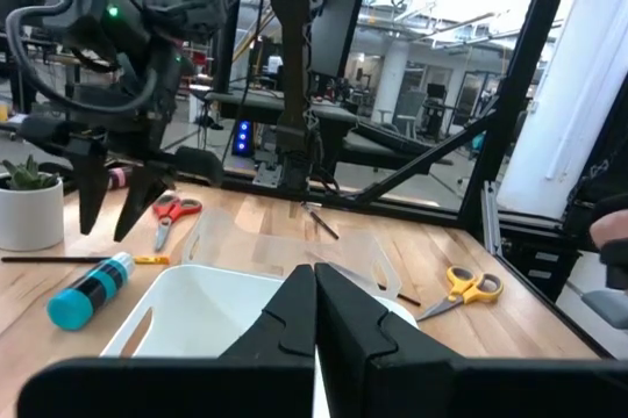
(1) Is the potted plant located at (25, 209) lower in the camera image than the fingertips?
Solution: no
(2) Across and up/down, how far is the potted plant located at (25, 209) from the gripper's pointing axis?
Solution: 294 mm left / 82 mm down
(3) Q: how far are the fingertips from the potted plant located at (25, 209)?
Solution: roughly 422 mm
